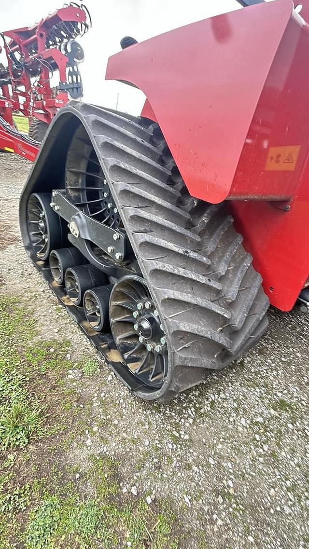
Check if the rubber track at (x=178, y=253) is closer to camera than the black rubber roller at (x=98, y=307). yes
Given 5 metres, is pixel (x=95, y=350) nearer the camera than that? yes
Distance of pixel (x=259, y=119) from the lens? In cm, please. 169.0 centimetres
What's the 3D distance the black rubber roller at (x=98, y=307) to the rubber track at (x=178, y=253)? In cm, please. 96.4 centimetres
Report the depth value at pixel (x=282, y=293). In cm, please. 235.0 centimetres
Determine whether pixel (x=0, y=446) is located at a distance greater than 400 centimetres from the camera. no
